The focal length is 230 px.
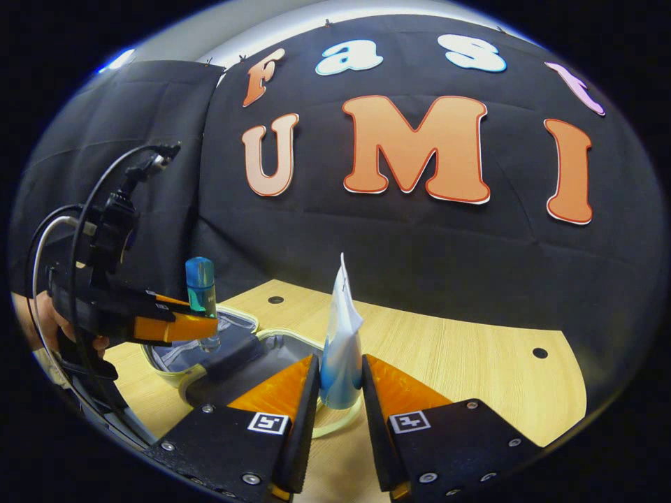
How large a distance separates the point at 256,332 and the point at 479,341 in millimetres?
538

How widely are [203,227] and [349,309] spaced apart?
0.915m

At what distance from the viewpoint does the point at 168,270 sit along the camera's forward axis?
0.711m

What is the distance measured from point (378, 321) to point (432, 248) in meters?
0.263

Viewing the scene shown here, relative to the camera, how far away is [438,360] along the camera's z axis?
411 mm

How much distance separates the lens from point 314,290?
731 millimetres

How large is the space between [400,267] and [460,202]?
23.6 centimetres

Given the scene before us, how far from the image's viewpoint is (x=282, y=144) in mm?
578

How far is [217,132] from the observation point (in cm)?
70.3

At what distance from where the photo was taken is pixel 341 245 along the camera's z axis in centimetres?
61.0

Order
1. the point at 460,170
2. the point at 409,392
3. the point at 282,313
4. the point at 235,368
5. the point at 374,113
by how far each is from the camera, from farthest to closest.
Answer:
the point at 282,313
the point at 374,113
the point at 460,170
the point at 235,368
the point at 409,392

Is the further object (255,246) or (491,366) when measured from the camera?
(255,246)

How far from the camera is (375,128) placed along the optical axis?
44.9 cm

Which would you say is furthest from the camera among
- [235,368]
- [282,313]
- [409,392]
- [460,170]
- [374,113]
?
[282,313]

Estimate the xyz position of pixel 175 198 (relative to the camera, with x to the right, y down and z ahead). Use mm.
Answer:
(-631, -241, 702)

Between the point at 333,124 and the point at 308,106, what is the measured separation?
121 millimetres

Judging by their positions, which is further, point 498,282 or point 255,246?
point 255,246

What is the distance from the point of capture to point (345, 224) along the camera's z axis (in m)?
0.580

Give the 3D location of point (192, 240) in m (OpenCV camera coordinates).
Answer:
(-0.595, -0.055, 0.802)

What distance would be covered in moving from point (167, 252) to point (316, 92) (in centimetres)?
82.3

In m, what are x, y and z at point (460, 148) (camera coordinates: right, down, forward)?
(0.265, -0.249, 0.377)

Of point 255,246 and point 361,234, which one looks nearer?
point 361,234

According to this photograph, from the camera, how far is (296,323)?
566 mm
